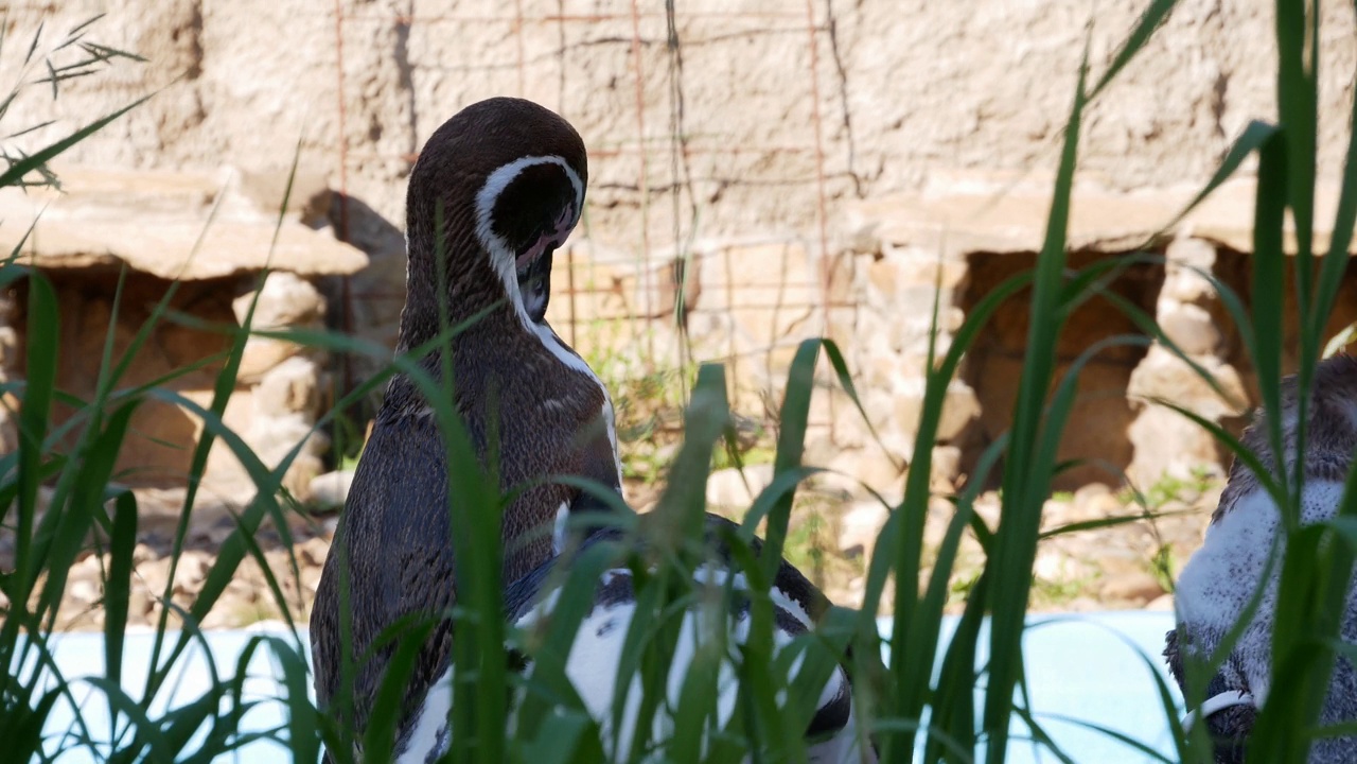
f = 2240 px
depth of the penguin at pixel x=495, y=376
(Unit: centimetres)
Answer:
155.2 centimetres.
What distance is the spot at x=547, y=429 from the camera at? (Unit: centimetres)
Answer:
154.6 centimetres.
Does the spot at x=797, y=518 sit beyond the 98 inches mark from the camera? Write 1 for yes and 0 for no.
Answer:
0
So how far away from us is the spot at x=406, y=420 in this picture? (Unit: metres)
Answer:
1.548 metres.
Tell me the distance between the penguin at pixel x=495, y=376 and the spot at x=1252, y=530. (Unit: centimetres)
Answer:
52.4 centimetres.
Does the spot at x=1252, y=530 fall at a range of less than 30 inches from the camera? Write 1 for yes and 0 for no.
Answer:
0
